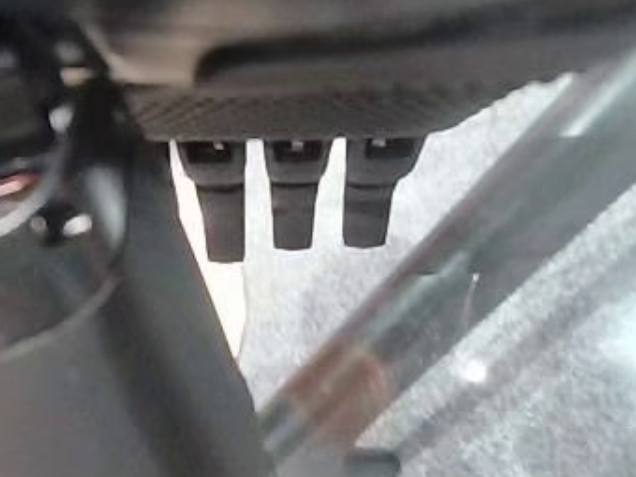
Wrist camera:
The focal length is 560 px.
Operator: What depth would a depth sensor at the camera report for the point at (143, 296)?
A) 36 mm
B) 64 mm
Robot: B) 64 mm
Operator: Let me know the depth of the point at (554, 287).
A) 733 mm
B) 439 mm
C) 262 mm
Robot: C) 262 mm
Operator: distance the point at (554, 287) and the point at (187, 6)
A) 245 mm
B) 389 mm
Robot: A) 245 mm
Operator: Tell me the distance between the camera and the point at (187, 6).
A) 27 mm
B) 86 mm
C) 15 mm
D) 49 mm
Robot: D) 49 mm
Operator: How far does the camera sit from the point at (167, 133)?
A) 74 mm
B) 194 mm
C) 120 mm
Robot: A) 74 mm
